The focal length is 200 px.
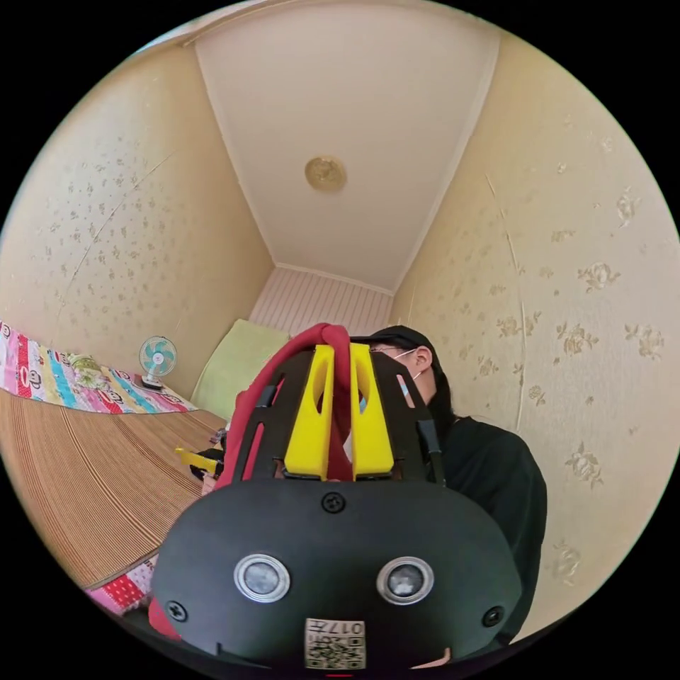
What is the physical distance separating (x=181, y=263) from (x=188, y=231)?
438 mm

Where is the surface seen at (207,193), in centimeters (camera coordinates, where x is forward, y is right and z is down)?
(183.8, -183.0, -209.0)

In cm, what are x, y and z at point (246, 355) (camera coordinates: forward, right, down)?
(316.2, -163.6, 14.0)

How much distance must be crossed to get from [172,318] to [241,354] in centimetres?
132.0

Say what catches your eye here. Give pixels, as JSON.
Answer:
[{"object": "red long sleeve", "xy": [333, 338]}]

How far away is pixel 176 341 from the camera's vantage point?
2.212 m

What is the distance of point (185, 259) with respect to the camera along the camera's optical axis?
6.511 feet

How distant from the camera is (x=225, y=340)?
3.199 metres

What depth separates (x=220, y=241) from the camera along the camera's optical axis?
243.0 centimetres

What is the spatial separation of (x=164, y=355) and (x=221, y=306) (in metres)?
1.374

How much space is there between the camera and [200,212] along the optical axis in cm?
187.9

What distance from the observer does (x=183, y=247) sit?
1.888 m

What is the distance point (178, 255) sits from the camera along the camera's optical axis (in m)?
1.854

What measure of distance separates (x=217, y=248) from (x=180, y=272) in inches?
27.78

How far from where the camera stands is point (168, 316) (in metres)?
2.013
